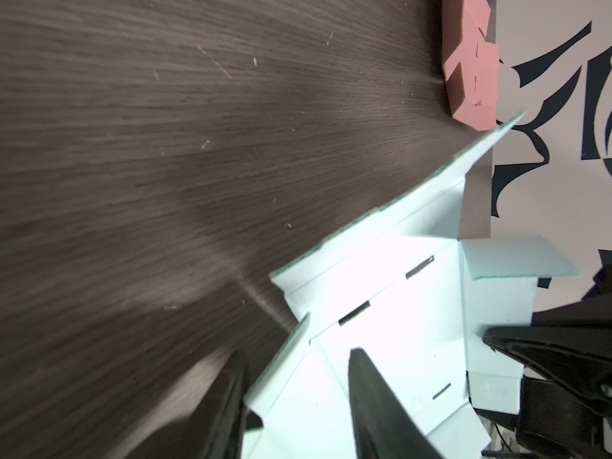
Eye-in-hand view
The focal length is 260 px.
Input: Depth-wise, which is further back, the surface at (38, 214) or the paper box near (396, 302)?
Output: The paper box near (396, 302).
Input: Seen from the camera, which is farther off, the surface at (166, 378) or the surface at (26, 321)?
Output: The surface at (166, 378).
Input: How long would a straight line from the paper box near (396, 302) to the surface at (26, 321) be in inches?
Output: 6.0in.
